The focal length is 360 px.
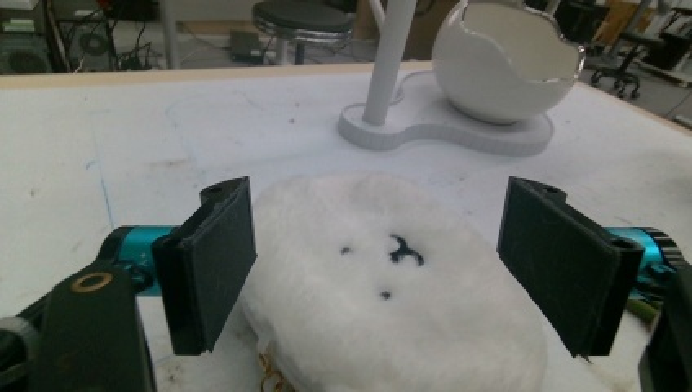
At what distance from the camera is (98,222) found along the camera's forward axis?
187mm

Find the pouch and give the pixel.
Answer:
(392, 301)

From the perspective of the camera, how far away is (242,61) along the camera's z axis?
79.44 inches

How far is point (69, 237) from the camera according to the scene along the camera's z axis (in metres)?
0.177

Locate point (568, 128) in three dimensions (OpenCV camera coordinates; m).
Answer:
(0.270, -0.082, 0.427)

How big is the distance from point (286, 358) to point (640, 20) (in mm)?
4440

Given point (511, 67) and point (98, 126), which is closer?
point (98, 126)

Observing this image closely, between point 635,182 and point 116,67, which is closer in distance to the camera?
point 635,182

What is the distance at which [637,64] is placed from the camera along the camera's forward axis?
3.331 metres

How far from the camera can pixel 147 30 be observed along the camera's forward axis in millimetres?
2045

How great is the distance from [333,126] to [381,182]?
0.123 m

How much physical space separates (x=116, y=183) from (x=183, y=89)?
14.0 centimetres

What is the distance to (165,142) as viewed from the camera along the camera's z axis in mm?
253

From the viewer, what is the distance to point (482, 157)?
0.324 metres

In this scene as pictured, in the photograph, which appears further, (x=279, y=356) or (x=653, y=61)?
(x=653, y=61)

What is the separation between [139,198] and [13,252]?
0.195 feet

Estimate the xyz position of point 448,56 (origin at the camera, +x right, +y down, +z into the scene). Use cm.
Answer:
(9.4, -12.9, 32.6)

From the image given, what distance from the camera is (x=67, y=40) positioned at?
1258 millimetres
